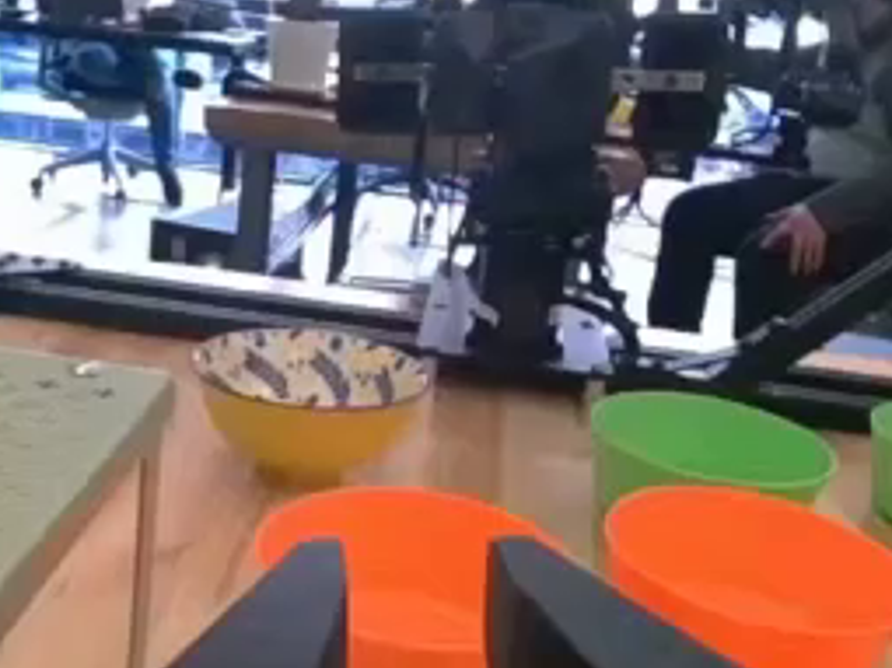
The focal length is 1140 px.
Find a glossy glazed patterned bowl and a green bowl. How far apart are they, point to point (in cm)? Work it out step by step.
Glossy glazed patterned bowl: at (306, 365), depth ~ 63.6 cm
Green bowl: at (697, 428), depth ~ 61.6 cm
Difference across the image ~ 21.6 cm
Depth difference = 63.6 - 61.6 = 2.0 cm
Total distance = sqrt(difference across the image**2 + depth difference**2) = sqrt(21.6**2 + 2.0**2) = 21.7 cm
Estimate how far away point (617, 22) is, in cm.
55.3
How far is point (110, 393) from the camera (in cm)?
29.6
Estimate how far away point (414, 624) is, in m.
0.454
